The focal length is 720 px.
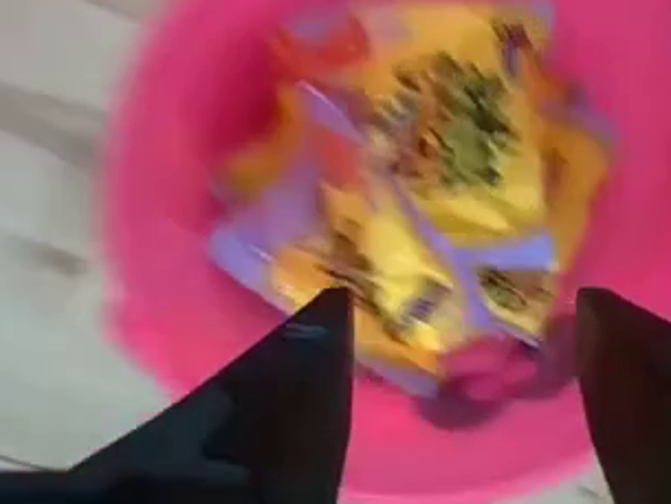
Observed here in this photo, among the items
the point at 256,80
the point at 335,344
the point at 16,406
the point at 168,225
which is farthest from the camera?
the point at 16,406

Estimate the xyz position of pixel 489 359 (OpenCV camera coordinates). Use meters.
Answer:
(0.048, 0.033, 0.222)

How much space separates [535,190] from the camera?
0.20m

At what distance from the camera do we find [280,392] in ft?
0.24

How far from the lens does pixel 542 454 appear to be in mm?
178

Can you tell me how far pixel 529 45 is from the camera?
19.3cm

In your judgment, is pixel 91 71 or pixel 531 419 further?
pixel 91 71

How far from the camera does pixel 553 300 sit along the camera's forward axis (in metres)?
0.21

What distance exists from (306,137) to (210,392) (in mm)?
125

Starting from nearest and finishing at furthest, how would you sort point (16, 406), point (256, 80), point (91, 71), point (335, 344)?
point (335, 344) → point (256, 80) → point (91, 71) → point (16, 406)

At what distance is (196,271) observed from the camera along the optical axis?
19.5cm

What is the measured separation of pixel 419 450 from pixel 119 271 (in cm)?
8.8

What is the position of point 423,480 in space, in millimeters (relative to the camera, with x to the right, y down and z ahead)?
(22, 56, 179)

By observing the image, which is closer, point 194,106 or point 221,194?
point 194,106

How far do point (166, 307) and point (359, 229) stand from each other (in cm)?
5.1

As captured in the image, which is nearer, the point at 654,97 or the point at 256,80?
the point at 654,97

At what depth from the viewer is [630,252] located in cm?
19.4

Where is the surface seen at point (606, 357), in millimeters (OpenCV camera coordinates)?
(35, 14, 91)

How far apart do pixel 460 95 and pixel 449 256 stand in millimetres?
45

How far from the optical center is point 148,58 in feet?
0.49

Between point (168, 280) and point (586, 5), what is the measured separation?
0.405 ft

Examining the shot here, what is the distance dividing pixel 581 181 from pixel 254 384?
0.527 ft

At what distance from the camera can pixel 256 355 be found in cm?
8.2
